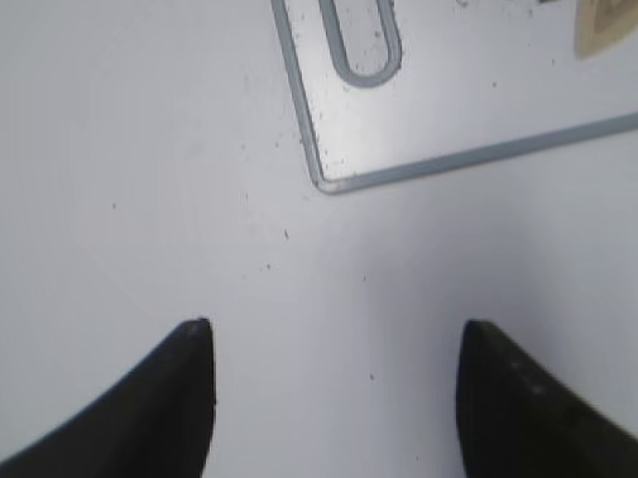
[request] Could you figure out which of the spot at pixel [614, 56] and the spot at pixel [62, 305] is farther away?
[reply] spot at pixel [62, 305]
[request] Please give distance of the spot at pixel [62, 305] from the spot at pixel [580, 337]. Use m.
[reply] 0.309
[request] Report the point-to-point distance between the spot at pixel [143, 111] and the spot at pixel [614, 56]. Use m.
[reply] 0.275
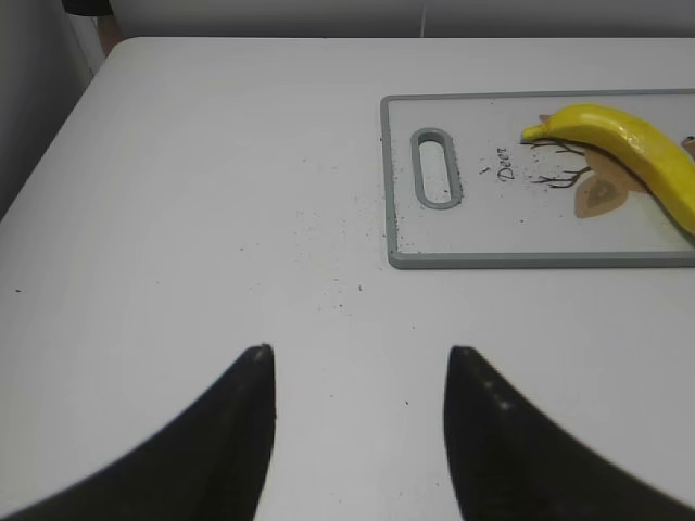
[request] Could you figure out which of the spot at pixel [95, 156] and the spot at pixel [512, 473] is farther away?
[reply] spot at pixel [95, 156]
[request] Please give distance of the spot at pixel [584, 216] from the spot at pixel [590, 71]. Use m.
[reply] 0.234
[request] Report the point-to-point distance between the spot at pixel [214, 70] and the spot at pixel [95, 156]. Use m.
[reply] 0.176
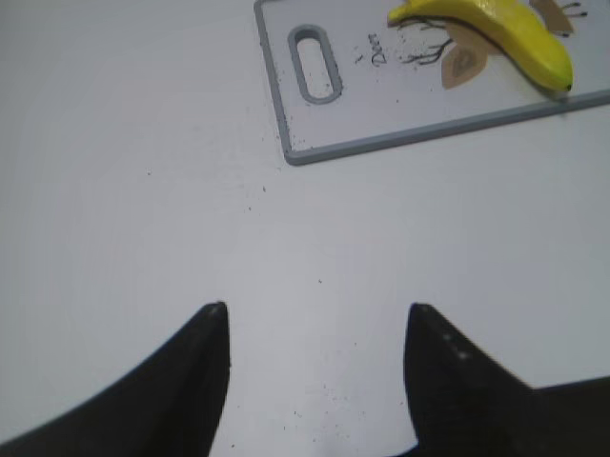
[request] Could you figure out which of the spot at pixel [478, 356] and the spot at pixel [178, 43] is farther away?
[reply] spot at pixel [178, 43]
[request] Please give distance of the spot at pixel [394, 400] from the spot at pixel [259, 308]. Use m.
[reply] 0.114
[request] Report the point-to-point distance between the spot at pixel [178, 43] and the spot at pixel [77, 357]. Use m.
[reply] 0.331
